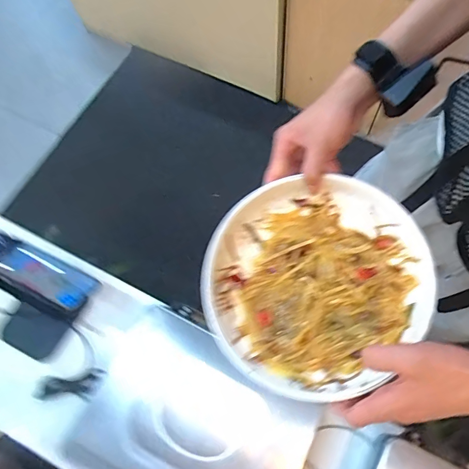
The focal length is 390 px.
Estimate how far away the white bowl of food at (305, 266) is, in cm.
44.9
